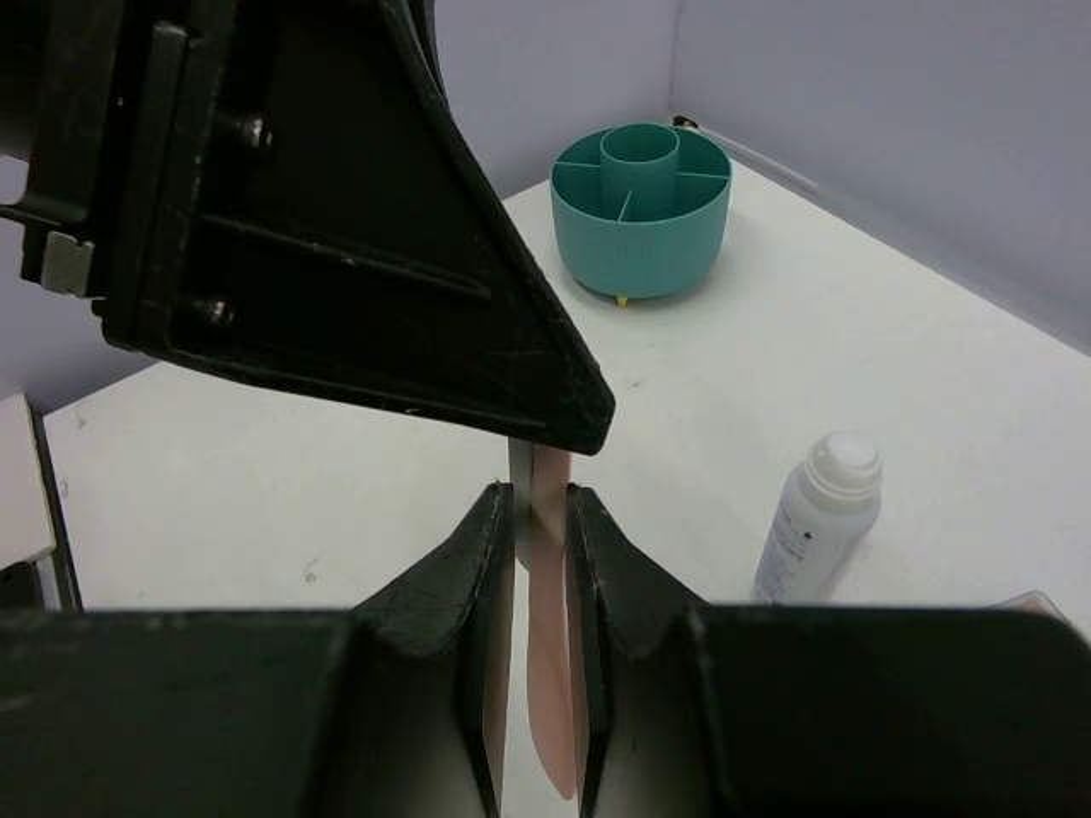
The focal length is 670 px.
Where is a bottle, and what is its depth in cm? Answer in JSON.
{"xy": [819, 517], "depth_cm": 30.2}
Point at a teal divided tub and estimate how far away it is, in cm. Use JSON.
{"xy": [641, 247], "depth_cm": 52.1}
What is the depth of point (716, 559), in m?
0.426
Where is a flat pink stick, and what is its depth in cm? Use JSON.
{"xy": [544, 658], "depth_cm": 15.0}
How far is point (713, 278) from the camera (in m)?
0.598
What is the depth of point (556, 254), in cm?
64.0
